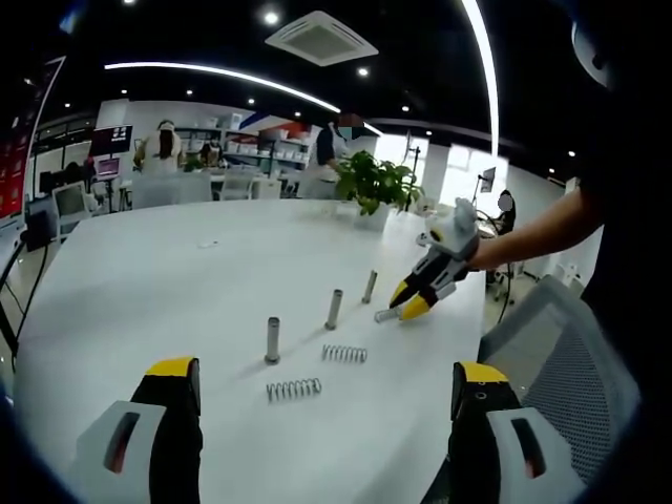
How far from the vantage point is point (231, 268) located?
40.0 cm

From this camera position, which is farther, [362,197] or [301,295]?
[362,197]

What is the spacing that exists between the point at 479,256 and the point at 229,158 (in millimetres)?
5403

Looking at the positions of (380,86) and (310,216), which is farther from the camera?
(380,86)

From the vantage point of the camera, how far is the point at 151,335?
0.194 m

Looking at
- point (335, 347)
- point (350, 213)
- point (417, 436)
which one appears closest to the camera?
point (417, 436)

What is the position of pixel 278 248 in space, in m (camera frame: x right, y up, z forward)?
(-0.132, 0.033, 0.545)

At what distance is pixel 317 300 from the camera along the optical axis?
1.157 feet

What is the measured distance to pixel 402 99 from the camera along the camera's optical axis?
345.4 centimetres

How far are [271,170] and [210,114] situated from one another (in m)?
2.384

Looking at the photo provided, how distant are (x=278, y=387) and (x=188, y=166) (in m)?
3.485

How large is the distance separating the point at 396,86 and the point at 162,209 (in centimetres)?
427.2

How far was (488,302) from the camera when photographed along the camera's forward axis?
232.0cm

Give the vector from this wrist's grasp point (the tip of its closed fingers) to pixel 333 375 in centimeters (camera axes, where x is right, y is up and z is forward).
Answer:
(-0.2, -6.4, 10.1)

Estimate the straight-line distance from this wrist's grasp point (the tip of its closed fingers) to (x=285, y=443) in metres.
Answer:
0.100

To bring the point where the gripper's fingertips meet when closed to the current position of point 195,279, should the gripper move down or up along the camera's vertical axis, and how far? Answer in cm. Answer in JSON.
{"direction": "up", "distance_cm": 2.7}

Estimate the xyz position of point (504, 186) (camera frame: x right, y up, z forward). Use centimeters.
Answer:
(382.3, 165.8, 359.7)

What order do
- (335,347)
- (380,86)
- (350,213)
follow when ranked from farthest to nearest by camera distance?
(380,86) > (350,213) > (335,347)

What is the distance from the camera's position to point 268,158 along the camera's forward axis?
12.907 feet

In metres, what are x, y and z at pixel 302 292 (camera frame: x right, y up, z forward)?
(-0.048, -0.052, 0.369)

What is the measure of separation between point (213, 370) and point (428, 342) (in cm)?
28.4

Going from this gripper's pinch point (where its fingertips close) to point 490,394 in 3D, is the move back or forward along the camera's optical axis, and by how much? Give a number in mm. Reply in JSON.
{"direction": "back", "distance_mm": 54}

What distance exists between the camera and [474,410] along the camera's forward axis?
56 millimetres

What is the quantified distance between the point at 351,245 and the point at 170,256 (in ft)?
1.633

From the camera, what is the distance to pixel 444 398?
193 mm

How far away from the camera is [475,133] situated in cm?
349.0

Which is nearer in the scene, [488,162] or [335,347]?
[335,347]
